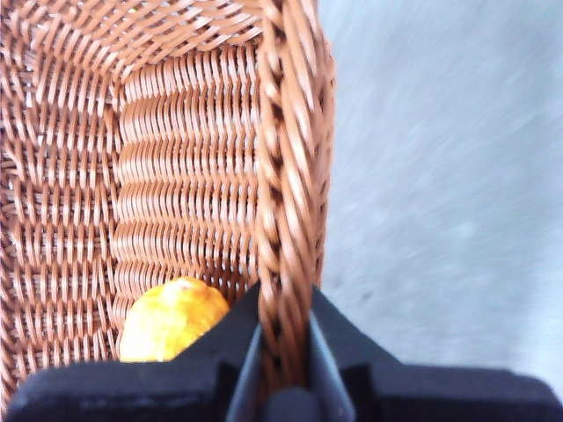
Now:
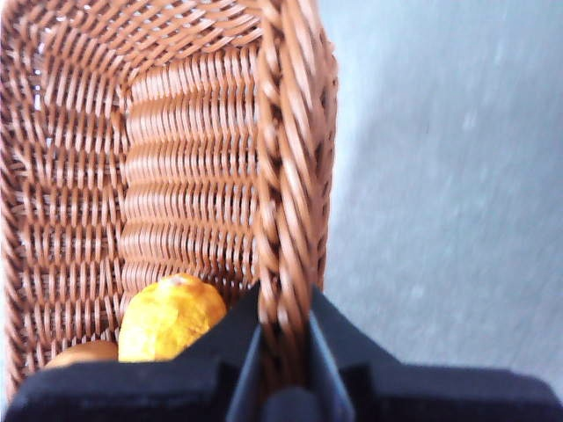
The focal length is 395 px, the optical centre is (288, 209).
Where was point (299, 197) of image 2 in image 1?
moved
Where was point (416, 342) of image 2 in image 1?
[461, 294]
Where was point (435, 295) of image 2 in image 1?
[487, 235]
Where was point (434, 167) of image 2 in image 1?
[488, 58]
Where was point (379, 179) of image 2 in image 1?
[410, 79]
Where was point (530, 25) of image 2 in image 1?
out of view
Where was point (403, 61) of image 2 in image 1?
out of view
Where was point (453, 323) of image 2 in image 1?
[512, 270]
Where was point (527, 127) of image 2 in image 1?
out of view
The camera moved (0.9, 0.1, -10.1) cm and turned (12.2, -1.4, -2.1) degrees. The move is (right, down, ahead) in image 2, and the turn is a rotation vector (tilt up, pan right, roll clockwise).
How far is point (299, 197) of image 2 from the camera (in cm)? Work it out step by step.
In image 1: it moved, so can't triangulate
Depth by eye ≈ 9.9 cm
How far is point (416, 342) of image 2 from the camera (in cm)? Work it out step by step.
In image 1: (461, 294)
Lens distortion: small
Corrected for the turn = (461, 294) rotated by (-12.2, 1.4, 2.1) degrees = (481, 397)
Disparity in x = 481 - 416 = 65 px
Pixels from centre = 481 - 288 = 193 px
Depth = (focal length · move right - pixels from centre · move ahead) / disparity = (395 · 0.9 - 193 · (-10.1)) / 65 = (355.5 - (-1949.3)) / 65 = 2304.8 / 65 = 35.5 cm
